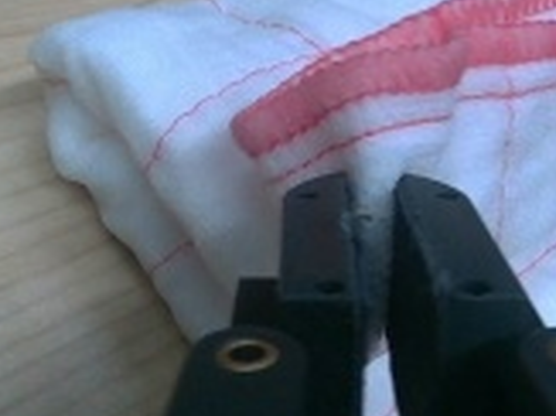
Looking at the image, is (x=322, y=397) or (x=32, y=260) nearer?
(x=322, y=397)

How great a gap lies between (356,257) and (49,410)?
0.062m

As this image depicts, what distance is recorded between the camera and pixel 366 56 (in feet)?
0.322

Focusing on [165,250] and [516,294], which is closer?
[516,294]

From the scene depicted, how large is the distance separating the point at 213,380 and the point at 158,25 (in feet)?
0.256

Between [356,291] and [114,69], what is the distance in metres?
0.058

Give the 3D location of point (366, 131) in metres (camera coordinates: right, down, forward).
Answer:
(0.012, -0.010, 0.098)

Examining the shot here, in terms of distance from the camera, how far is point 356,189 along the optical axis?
0.330 ft

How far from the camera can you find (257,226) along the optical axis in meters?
0.107

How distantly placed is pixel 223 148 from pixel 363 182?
22mm

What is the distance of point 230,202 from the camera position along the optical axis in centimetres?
10.8

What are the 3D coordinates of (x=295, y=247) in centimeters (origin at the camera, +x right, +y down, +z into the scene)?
(0.2, 0.5, 8.6)

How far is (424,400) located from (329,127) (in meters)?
0.040

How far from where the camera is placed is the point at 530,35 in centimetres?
11.4

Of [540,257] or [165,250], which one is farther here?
[540,257]

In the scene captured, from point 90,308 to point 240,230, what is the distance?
0.040 m

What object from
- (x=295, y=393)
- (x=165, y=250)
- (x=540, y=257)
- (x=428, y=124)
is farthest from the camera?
(x=540, y=257)

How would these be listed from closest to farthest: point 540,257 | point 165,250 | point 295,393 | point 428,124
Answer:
1. point 295,393
2. point 428,124
3. point 165,250
4. point 540,257

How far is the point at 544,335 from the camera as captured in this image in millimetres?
71

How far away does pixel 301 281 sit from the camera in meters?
0.079

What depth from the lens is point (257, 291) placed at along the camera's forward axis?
0.274ft

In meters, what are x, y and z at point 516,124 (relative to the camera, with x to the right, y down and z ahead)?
(0.039, -0.013, 0.119)

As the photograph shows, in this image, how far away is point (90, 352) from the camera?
0.128 meters
